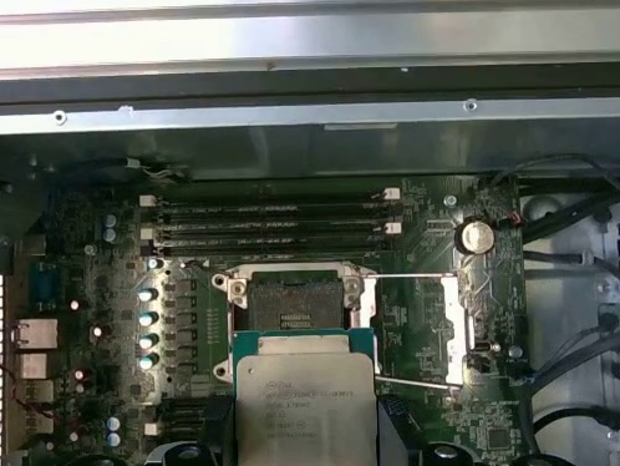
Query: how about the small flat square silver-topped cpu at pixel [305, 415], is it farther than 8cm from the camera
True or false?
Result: true
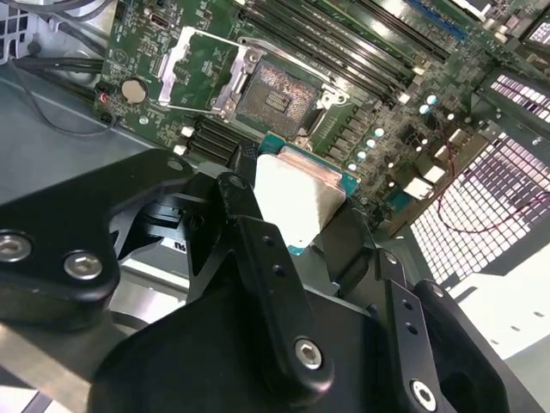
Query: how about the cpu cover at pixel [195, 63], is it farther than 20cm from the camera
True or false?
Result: true
